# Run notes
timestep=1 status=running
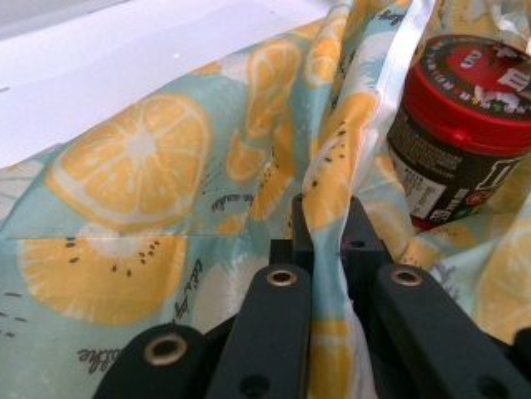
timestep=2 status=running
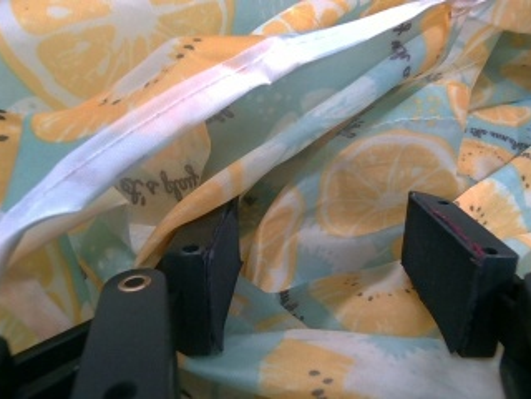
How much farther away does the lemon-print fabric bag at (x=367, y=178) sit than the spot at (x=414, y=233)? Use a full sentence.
Measured from the camera, the lemon-print fabric bag at (x=367, y=178) sits behind the spot at (x=414, y=233) by 2.5 cm.
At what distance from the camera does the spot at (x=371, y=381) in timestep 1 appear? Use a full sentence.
The photo places the spot at (x=371, y=381) in timestep 1 at a depth of 7.2 cm.
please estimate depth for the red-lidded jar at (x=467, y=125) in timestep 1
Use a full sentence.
The camera sees the red-lidded jar at (x=467, y=125) in timestep 1 at a depth of 13.9 cm.
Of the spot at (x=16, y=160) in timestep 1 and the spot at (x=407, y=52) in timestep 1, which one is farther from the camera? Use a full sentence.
Between the spot at (x=407, y=52) in timestep 1 and the spot at (x=16, y=160) in timestep 1, the object deeper in the scene is the spot at (x=16, y=160) in timestep 1.
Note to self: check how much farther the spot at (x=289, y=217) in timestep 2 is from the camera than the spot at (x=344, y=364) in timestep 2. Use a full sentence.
With the spot at (x=344, y=364) in timestep 2 set to zero depth, the spot at (x=289, y=217) in timestep 2 sits at 4.8 cm.
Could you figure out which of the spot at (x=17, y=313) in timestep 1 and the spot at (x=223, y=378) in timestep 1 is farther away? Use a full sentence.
When the spot at (x=17, y=313) in timestep 1 and the spot at (x=223, y=378) in timestep 1 are compared by camera distance, the farther is the spot at (x=17, y=313) in timestep 1.
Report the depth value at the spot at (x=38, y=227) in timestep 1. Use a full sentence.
In camera coordinates, the spot at (x=38, y=227) in timestep 1 has a depth of 10.3 cm.
